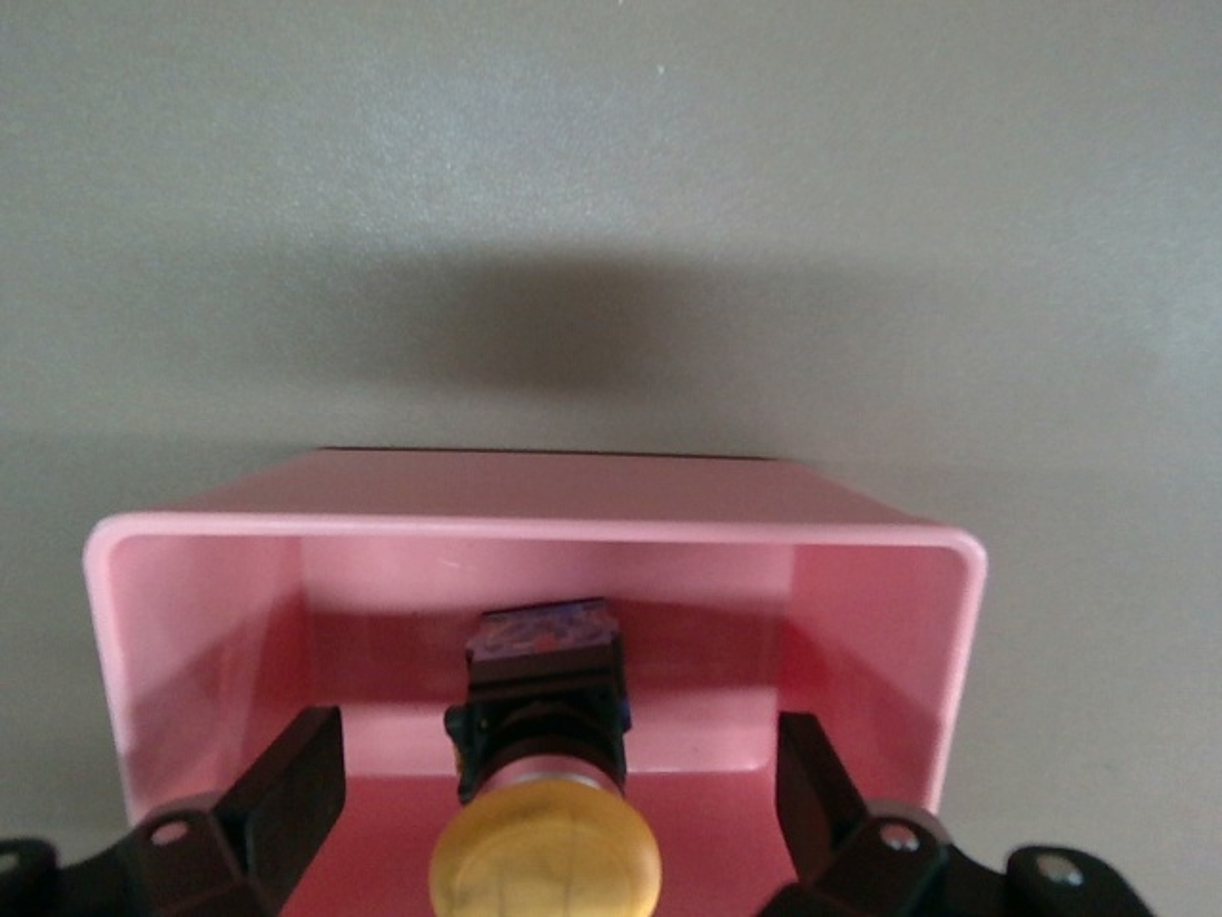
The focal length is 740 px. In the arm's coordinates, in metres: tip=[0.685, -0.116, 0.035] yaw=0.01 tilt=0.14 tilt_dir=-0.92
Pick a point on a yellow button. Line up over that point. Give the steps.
Yellow button: pixel (543, 868)
Where the gripper would land: (567, 730)
Offset right in the picture ≈ -0.005 m
Offset up in the picture ≈ 0.005 m (measured parallel to the ground, though from here the point appears below the landing spot)
Picture right, in the arm's axes = (cos(yaw), sin(yaw)) = (cos(0.01), sin(0.01)) = (1.000, 0.010)
Picture up, in the arm's axes = (-sin(yaw), cos(yaw)) = (-0.010, 1.000)
Move = offset right × picture right + offset up × picture up = -0.005 × (1.000, 0.010) + 0.005 × (-0.010, 1.000) = (-0.005, 0.005) m
Goal = tip + move = (0.685, -0.116) + (-0.005, 0.005) = (0.680, -0.111) m
Length of the move = √((-0.005)² + 0.005²) = 0.007 m
Lined up before moving (within 0.02 m)? 0.007 < 0.02, so yes
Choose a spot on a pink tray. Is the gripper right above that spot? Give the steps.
Pink tray: pixel (535, 528)
Where the gripper would land: (567, 730)
Offset right in the picture ≈ -0.004 m
Offset up in the picture ≈ 0.058 m
Picture right, in the arm's axes = (cos(yaw), sin(yaw)) = (cos(0.01), sin(0.01)) = (1.000, 0.010)
Picture up, in the arm's axes = (-sin(yaw), cos(yaw)) = (-0.010, 1.000)
Move = offset right × picture right + offset up × picture up = -0.004 × (1.000, 0.010) + 0.058 × (-0.010, 1.000) = (-0.005, 0.058) m
Goal = tip + move = (0.685, -0.116) + (-0.005, 0.058) = (0.680, -0.058) m
Length of the move = √((-0.005)² + 0.058²) = 0.058 m
Lined up (within 0.02 m)? 0.058 ≥ 0.02, so no
